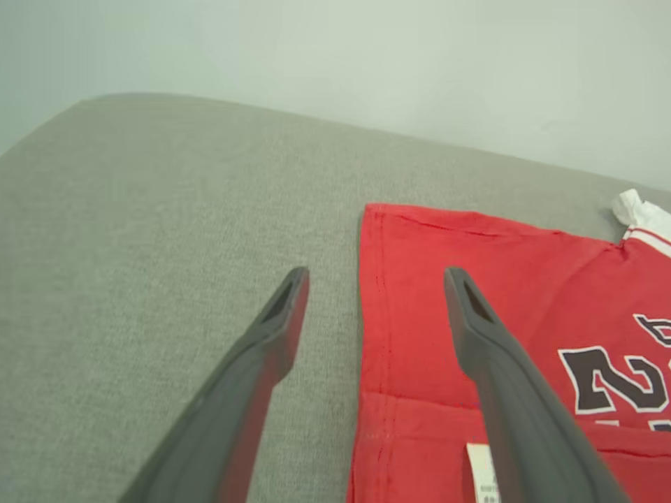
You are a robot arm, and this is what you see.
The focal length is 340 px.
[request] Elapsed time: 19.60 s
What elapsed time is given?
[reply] 19.60 s
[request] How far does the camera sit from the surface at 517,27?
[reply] 17.3 inches.
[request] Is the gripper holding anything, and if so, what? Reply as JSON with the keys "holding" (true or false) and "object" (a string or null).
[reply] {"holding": false, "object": null}
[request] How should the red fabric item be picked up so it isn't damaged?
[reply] Pinch a fold of the cloth gently and lift it slowly so it doesn't snag or stretch.
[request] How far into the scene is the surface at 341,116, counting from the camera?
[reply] 21.7 inches.
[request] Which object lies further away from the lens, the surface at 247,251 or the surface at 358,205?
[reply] The surface at 358,205.
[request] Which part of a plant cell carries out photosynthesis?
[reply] The chloroplast
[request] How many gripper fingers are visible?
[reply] Two
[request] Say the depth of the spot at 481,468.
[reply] 6.1 inches.
